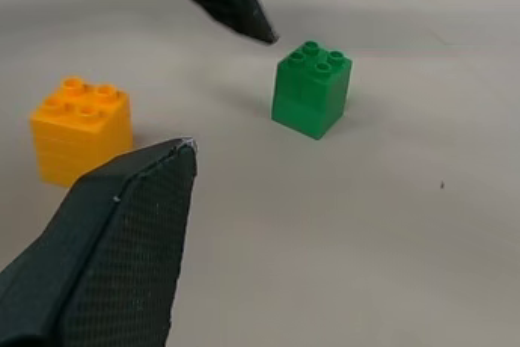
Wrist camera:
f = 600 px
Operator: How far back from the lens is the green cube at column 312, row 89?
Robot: 11.6 in
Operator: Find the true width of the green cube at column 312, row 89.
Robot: 1.5 in
